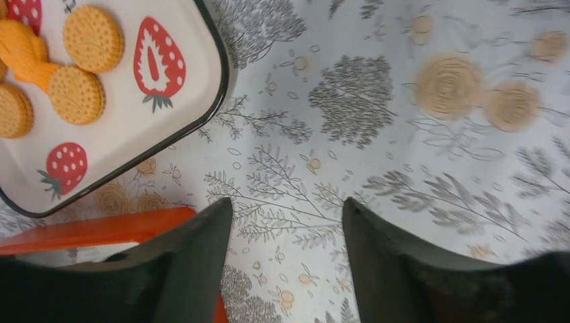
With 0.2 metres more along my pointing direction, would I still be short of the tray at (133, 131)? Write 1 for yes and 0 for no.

0

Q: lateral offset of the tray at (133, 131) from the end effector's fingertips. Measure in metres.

0.13 left

